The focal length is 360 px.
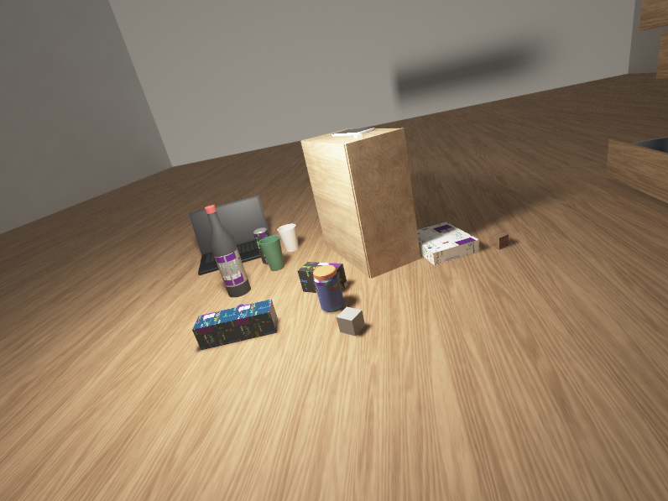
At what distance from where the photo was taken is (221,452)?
2.106 ft

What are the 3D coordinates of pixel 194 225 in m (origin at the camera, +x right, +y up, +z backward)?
(-0.614, 0.113, -1.593)

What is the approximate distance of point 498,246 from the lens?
3.614 ft

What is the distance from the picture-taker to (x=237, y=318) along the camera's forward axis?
0.925 m

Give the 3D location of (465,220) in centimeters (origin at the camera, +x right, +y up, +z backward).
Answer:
(49.9, 11.6, -137.1)

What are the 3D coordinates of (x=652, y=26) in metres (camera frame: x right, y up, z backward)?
(1.025, 0.722, -1.162)

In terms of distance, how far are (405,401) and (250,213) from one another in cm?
118.4

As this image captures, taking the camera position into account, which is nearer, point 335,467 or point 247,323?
point 335,467

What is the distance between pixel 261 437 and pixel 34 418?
59.1 centimetres

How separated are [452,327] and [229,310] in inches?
22.41

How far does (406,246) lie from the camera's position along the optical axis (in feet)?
3.688

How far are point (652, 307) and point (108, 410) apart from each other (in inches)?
46.68

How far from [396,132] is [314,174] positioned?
1.197 feet

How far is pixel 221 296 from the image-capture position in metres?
1.210

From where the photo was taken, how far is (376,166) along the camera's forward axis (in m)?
1.004

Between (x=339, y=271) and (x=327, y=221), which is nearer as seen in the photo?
(x=339, y=271)

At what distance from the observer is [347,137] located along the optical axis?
109.0cm

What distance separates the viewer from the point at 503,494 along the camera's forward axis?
1.593ft

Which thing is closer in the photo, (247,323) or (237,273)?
(247,323)

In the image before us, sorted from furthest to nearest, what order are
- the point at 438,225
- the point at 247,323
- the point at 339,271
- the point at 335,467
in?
the point at 438,225 > the point at 339,271 > the point at 247,323 > the point at 335,467

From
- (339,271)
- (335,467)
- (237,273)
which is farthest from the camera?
(237,273)

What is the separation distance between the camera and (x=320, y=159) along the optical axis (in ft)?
3.798

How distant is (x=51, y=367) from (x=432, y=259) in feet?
3.744
